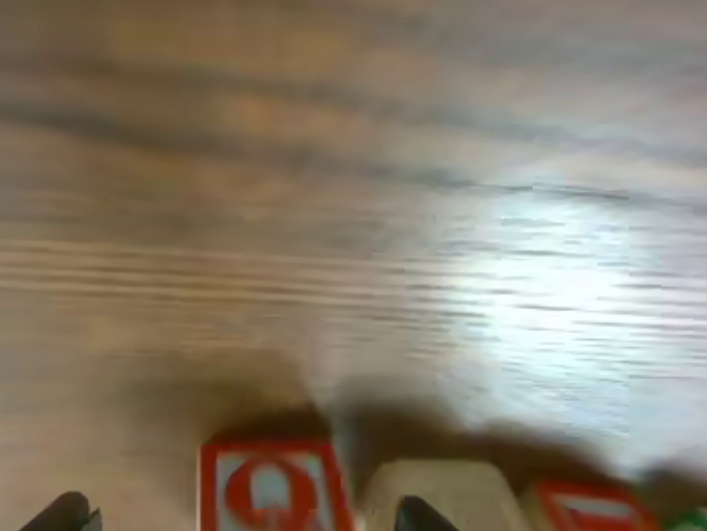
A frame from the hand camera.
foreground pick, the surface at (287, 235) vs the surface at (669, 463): The surface at (287, 235)
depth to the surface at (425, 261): 12.1 cm
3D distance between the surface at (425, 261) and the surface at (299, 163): 3.1 cm
